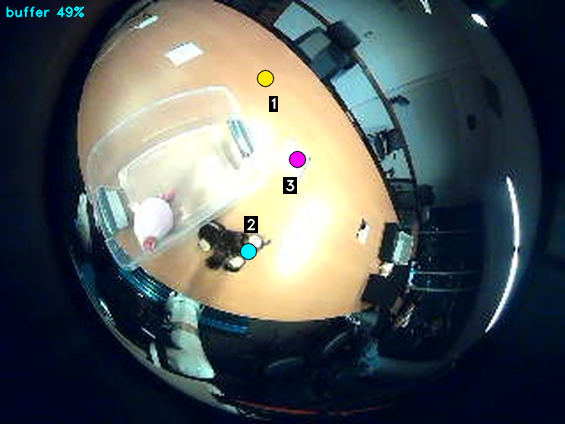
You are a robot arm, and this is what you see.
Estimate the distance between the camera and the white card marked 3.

The depth is 61.7 cm.

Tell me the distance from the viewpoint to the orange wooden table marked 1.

Close to 56.7 cm.

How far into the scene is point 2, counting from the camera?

35.3 cm from the camera.

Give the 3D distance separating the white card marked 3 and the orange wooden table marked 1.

My estimate is 46.3 cm.

